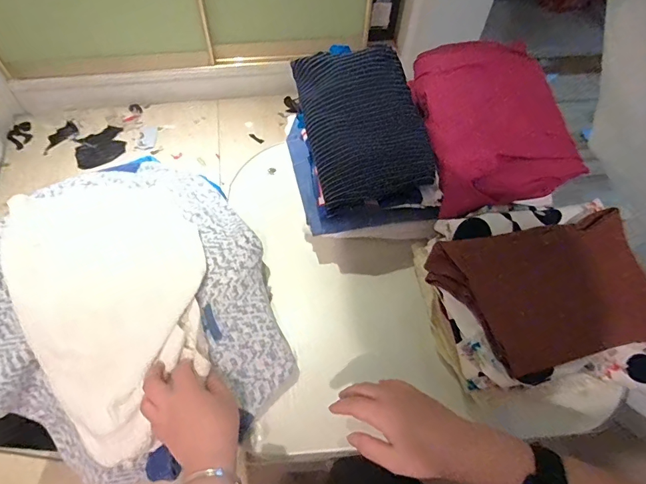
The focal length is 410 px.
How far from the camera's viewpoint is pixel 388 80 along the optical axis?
56.9 cm

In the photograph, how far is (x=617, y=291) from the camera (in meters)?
0.49

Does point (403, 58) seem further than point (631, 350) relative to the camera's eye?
Yes

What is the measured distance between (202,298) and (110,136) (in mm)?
1184

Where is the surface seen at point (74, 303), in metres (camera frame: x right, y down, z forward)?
(-0.328, 0.081, 0.539)

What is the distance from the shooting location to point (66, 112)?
1.53 metres

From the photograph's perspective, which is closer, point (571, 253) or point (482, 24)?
point (571, 253)

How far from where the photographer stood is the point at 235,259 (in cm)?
57.1

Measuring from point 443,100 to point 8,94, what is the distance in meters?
1.58

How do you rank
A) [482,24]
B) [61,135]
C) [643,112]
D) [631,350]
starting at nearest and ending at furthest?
1. [631,350]
2. [643,112]
3. [482,24]
4. [61,135]

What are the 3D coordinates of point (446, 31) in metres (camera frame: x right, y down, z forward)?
(0.418, -0.712, 1.378)

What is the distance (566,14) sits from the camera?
1415 millimetres

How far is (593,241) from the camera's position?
0.49m

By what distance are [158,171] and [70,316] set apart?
265mm

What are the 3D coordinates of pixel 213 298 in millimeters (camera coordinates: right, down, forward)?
(-149, 77, 555)

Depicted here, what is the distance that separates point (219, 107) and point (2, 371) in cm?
123.3

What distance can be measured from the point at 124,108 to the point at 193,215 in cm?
115.5

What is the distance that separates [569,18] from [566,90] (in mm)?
337

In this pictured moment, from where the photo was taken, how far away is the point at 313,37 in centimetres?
141.8

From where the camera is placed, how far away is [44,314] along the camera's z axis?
520 mm

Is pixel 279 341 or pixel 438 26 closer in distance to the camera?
pixel 279 341

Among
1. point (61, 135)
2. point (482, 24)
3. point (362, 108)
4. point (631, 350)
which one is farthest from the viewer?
point (61, 135)

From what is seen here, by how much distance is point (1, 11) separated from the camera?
4.299 ft
